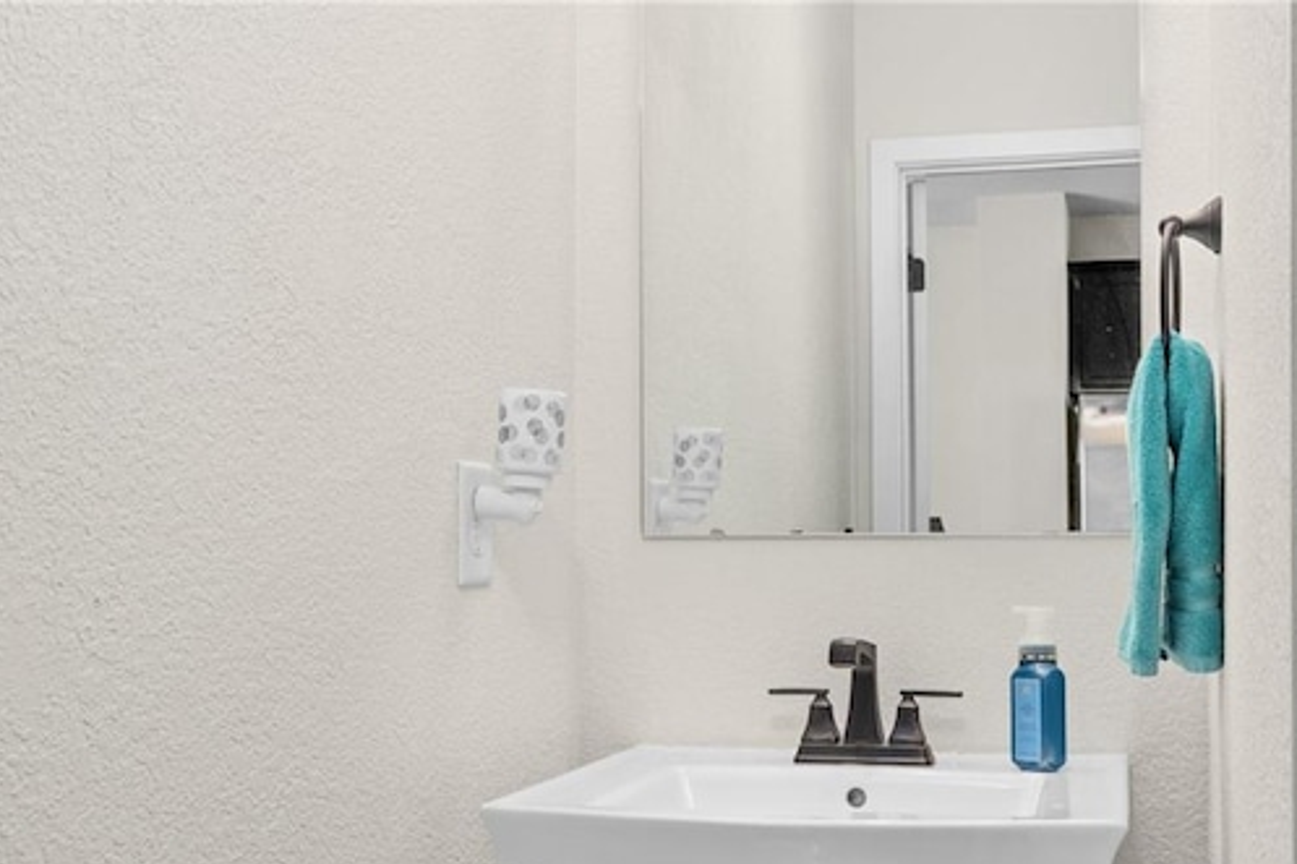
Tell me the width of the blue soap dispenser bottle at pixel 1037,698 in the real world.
Probably around 0.06 m.
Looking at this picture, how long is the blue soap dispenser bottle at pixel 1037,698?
I'd put the blue soap dispenser bottle at pixel 1037,698 at 0.18 m.
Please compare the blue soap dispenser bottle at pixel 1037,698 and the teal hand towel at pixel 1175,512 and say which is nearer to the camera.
The teal hand towel is in front.
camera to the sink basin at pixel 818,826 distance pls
Depth: 2.25 m.
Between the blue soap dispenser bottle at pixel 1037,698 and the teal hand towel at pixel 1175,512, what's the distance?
Looks like 0.48 m.
